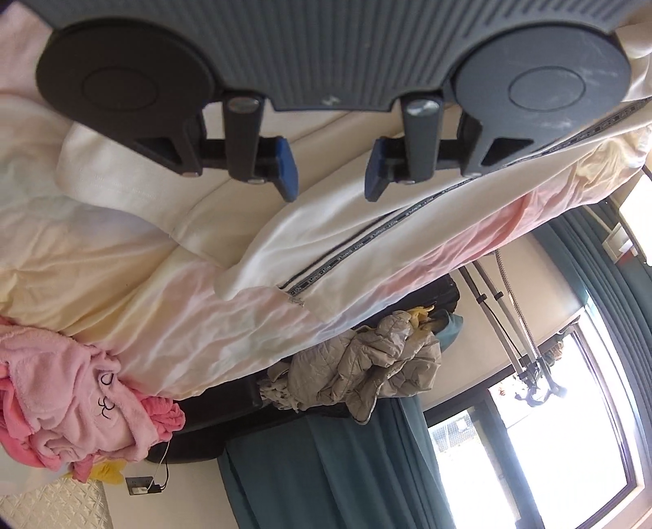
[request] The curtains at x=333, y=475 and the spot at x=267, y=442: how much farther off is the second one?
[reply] 0.21 meters
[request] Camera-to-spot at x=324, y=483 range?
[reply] 1.31 meters
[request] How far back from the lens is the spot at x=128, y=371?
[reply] 0.46 meters
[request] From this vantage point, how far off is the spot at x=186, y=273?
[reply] 0.34 meters
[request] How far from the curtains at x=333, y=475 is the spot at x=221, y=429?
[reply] 0.72 meters
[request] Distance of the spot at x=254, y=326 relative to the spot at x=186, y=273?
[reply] 0.17 meters
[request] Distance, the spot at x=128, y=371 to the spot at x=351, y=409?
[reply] 0.90 meters
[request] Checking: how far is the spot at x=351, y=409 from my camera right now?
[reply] 1.13 meters
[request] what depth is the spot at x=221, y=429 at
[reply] 1.54 meters
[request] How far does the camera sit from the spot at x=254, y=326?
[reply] 0.47 meters
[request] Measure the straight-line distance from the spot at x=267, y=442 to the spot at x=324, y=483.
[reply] 0.41 meters
